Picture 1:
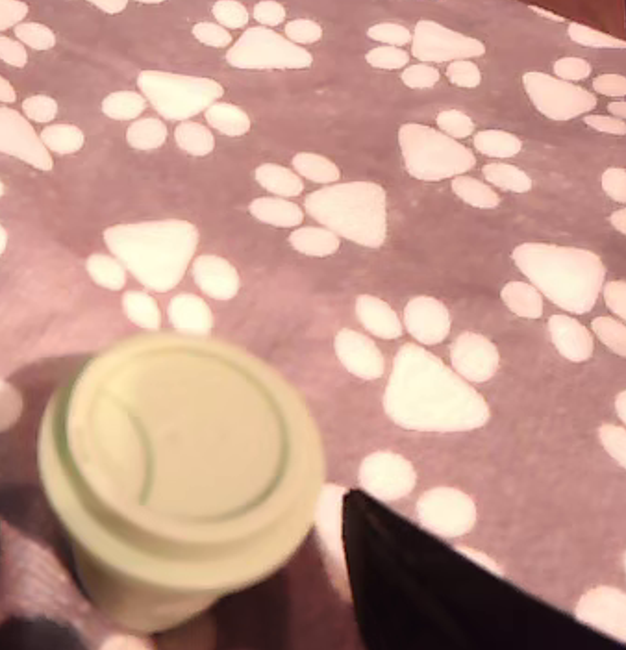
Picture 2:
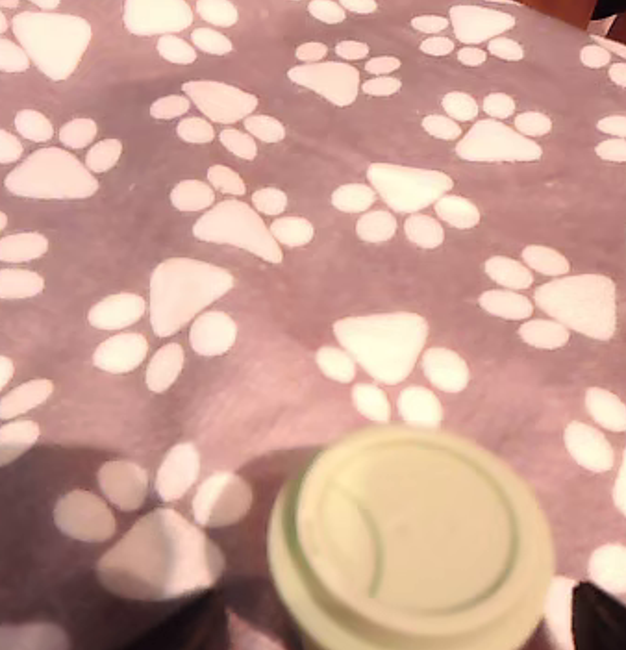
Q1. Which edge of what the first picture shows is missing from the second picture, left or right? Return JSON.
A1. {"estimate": "right"}

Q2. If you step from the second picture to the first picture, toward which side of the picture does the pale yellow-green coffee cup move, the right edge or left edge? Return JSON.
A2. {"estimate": "left edge"}

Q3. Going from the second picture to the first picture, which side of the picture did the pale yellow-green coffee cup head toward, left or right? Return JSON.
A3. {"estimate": "left"}

